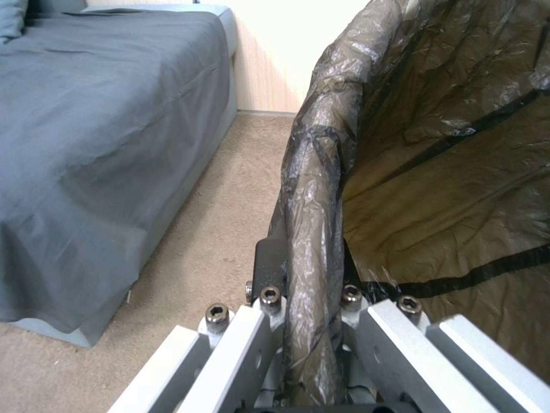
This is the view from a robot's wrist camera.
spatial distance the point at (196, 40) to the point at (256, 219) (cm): 36
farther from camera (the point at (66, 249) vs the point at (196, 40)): point at (196, 40)
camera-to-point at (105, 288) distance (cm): 41
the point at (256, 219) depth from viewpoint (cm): 70
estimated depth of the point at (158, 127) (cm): 53
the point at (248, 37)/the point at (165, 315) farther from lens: point at (248, 37)
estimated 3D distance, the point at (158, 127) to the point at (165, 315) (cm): 27
